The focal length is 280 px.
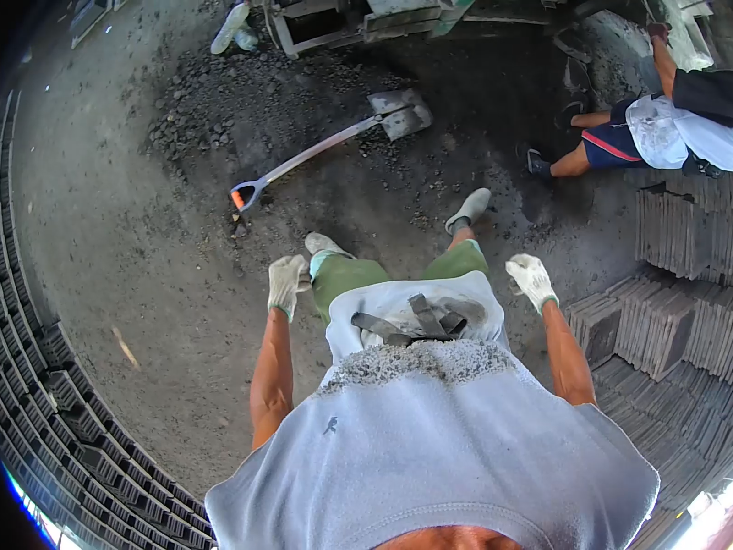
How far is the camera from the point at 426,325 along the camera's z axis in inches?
14.06

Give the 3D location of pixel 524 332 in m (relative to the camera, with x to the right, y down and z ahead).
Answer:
(0.839, 0.310, 1.317)

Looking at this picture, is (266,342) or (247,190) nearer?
(266,342)

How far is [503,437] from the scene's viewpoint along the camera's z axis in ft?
0.56

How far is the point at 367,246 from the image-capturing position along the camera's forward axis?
1229 millimetres

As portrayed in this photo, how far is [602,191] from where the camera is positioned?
1129 mm

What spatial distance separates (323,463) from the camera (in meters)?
0.19

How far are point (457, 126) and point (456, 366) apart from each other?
1.17 meters

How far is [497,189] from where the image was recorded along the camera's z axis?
118.8cm

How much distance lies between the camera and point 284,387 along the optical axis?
1.363 ft

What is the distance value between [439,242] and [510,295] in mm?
489

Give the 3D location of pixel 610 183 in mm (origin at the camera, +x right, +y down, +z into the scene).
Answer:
(1373, -544, 1088)

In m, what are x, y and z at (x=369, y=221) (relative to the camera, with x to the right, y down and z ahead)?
(0.012, -0.227, 1.197)

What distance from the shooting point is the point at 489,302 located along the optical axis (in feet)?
1.33

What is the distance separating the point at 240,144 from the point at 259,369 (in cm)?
101.8

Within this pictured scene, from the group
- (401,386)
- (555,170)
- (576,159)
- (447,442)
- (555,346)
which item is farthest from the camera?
(555,170)

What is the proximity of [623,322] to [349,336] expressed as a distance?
5.409ft

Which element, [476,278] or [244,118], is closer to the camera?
[476,278]

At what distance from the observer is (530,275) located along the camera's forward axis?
0.51 meters

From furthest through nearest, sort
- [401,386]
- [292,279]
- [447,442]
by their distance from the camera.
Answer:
[292,279] → [401,386] → [447,442]

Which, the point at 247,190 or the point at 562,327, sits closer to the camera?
the point at 562,327

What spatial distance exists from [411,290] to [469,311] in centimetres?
11.3

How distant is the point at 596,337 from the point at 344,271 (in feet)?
4.78
